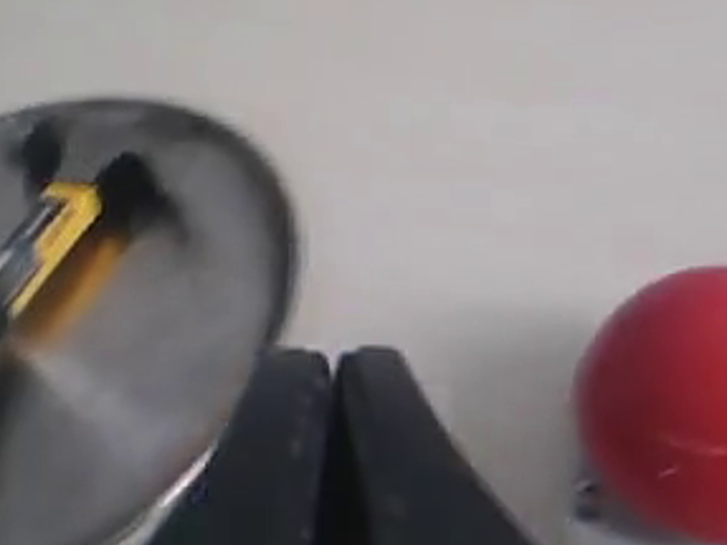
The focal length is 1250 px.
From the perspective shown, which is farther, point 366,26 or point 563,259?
point 366,26

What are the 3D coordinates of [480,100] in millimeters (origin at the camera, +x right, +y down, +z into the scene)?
(54, -80, 578)

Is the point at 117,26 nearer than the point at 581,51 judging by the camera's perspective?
No

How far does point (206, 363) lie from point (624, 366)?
173 millimetres

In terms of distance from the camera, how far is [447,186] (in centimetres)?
54.5

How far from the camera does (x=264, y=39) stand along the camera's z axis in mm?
638

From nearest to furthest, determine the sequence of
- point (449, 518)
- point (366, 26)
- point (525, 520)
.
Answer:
point (449, 518), point (525, 520), point (366, 26)

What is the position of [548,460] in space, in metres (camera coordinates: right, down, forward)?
(0.064, 0.063, 0.448)

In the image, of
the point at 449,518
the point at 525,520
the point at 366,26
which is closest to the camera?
the point at 449,518

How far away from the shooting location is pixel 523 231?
1.703 feet

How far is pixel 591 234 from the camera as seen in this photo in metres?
0.513

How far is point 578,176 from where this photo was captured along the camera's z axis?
535mm

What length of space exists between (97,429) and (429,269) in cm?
14.4

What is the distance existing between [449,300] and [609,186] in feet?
0.284

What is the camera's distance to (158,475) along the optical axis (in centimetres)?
46.2

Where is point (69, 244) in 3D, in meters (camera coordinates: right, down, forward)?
(-0.129, -0.012, 0.547)

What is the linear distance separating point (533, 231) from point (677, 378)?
153 mm

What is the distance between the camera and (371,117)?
58.4cm

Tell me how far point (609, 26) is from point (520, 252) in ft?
0.487

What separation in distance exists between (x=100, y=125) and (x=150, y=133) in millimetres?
28

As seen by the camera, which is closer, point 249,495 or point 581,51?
point 249,495

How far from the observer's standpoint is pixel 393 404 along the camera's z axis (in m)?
0.107

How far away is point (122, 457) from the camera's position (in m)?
0.472
